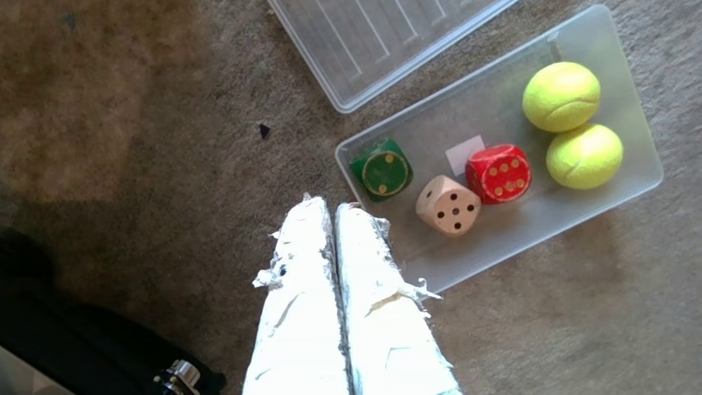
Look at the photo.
Before I do anything, I need to know how wide the beige die at 448,205 is. Report lengths in centimeters.
~6.1 cm.

distance from the red die at 498,172 to the green die at 380,169 in centimeters?
~11.7 cm.

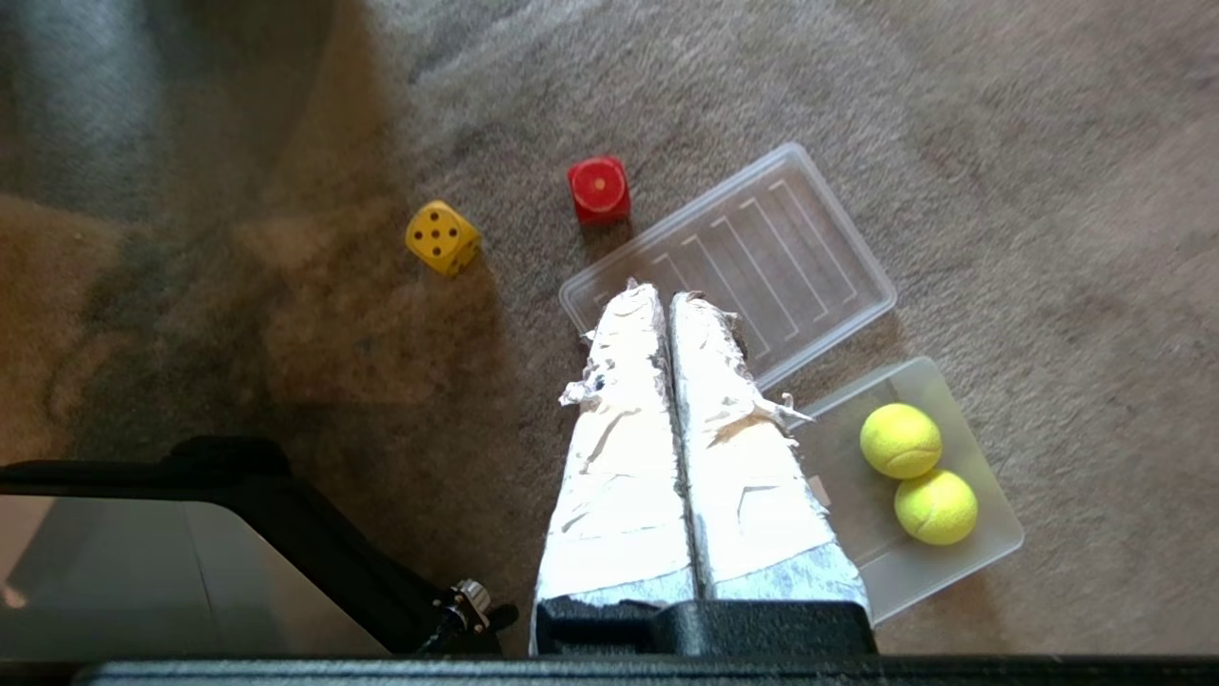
Before I do anything, I need to know how wide the yellow die at 442,237 is. Report lengths in centimeters.
~6.3 cm.

distance from the red die at 599,190 to the yellow die at 442,237 in centimeters?
~14.4 cm.

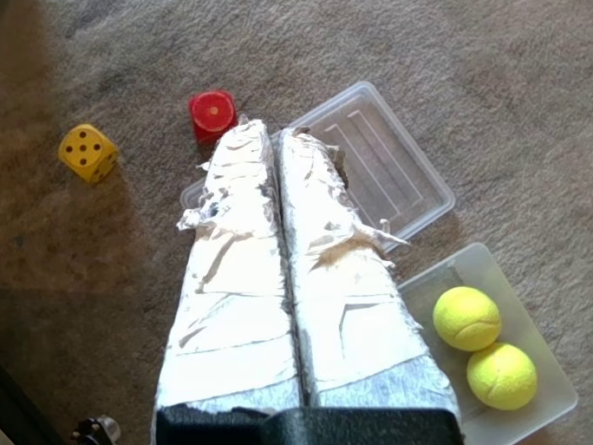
distance from the yellow die at 88,153 to the red die at 213,114 in centimeters?
~14.4 cm.

